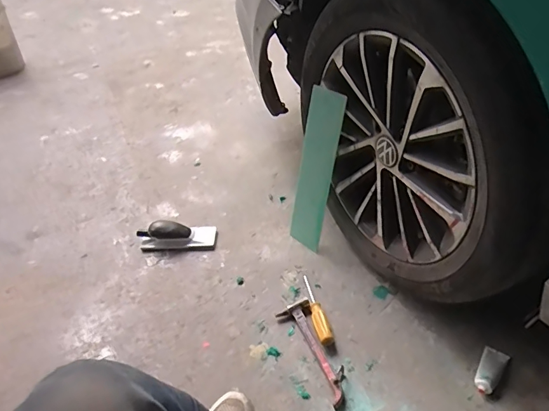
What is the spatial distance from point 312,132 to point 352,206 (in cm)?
19.4

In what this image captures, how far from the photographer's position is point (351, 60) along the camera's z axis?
834mm

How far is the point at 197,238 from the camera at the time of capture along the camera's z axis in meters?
1.124

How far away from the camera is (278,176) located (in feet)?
4.426

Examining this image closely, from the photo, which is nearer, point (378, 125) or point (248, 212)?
point (378, 125)

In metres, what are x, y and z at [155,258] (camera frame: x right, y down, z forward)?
(-0.303, 0.136, 1.112)

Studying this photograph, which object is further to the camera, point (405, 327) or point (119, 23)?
point (119, 23)

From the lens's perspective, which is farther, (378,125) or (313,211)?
(313,211)

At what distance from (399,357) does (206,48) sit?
1.787m

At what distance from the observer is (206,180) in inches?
52.90

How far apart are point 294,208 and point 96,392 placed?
0.837 metres

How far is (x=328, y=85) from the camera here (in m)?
0.929

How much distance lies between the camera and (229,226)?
1.210 metres

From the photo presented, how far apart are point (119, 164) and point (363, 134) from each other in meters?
0.860

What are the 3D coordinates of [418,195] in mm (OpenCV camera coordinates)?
(267, -18, 807)

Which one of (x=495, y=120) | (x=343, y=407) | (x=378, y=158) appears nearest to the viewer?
(x=495, y=120)

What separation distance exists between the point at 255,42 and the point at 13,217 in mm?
842

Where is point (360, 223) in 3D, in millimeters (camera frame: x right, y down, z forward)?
(199, 42, 1008)

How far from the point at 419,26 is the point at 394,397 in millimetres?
633

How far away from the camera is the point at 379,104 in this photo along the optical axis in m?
0.816

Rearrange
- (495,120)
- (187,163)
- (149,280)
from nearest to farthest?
(495,120)
(149,280)
(187,163)

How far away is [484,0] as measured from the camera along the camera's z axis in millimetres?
538

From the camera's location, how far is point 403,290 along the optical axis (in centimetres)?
92.7
